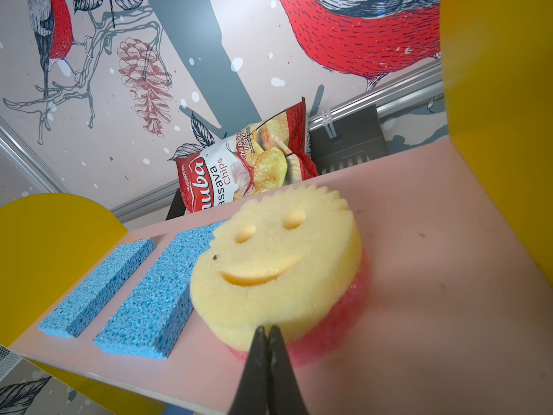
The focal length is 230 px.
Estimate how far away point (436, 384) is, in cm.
8.5
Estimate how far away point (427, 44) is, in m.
0.321
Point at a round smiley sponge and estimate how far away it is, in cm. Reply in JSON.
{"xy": [274, 273], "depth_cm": 11.8}
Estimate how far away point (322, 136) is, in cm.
36.5
